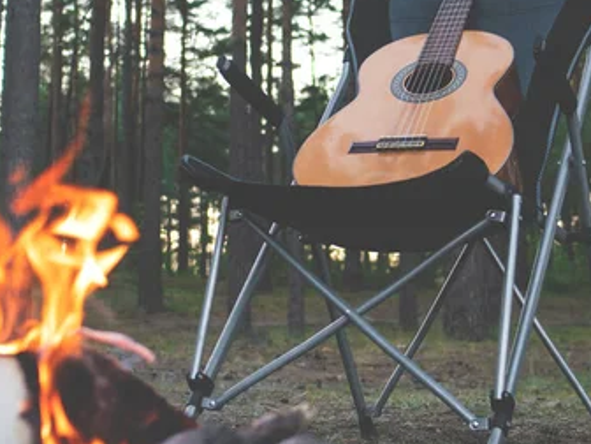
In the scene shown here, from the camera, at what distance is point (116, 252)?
215cm

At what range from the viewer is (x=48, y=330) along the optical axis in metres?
1.89

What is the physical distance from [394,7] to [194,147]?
21976 mm

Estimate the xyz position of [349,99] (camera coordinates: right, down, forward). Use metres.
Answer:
(0.19, -0.44, 3.45)

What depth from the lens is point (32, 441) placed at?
1768 mm

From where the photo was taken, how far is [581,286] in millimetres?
17720

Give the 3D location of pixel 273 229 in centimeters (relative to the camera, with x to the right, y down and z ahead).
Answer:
(-6, 2, 282)

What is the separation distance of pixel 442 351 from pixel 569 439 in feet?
16.1

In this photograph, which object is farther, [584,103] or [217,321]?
[217,321]

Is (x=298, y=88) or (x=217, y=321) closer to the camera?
(x=217, y=321)

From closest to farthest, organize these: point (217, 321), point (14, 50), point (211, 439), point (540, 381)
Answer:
1. point (211, 439)
2. point (540, 381)
3. point (14, 50)
4. point (217, 321)

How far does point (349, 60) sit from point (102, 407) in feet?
6.36

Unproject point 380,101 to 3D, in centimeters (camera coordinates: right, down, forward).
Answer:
(28, -40, 320)

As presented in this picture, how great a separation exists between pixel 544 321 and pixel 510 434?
10034mm

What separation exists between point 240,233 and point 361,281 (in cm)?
760

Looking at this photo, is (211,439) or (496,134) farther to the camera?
(496,134)

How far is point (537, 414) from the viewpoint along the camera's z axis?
4.14 m

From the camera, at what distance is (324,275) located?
3014mm

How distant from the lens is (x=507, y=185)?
2.42 m

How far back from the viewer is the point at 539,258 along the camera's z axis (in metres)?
2.62

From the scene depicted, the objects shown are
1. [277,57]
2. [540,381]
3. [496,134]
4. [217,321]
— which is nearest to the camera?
[496,134]

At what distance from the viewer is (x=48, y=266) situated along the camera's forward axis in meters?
1.97

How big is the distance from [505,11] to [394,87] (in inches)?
20.3
